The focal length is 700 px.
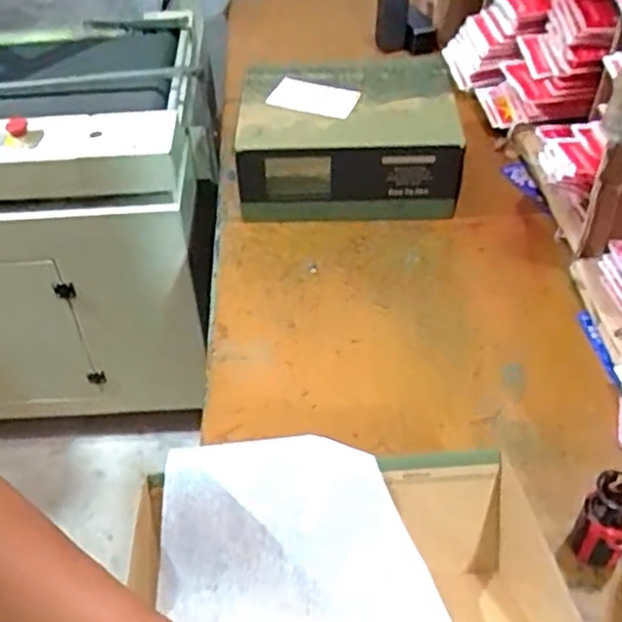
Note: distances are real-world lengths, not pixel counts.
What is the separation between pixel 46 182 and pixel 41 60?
519 millimetres

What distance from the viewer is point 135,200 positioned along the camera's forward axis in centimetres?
125.7

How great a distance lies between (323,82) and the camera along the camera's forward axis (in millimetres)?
1164

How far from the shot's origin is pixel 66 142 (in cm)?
125.3

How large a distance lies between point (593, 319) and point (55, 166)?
922 mm

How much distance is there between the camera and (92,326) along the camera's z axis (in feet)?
4.823

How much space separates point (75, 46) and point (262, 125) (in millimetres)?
835

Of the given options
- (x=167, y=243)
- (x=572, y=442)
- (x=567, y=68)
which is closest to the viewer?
(x=572, y=442)

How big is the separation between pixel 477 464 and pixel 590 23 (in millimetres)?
784

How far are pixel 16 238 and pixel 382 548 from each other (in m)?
1.027

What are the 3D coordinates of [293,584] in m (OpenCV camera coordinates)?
(-0.015, 0.236, 0.599)

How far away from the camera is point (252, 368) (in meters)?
0.874

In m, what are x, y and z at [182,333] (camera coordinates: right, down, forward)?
(-0.269, 0.046, 1.447)

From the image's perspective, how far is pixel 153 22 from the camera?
1676 mm

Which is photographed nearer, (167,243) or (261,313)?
(261,313)

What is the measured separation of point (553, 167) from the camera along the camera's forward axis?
0.981 m

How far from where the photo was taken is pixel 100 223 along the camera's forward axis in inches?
51.30

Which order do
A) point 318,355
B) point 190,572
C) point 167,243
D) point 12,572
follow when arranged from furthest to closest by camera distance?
point 167,243 > point 318,355 > point 190,572 > point 12,572

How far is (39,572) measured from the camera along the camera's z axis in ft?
1.180

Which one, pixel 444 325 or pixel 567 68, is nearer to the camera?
pixel 444 325

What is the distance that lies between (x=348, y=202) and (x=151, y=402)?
31.39 inches

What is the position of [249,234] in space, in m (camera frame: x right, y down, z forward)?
(-0.095, -0.119, 1.079)
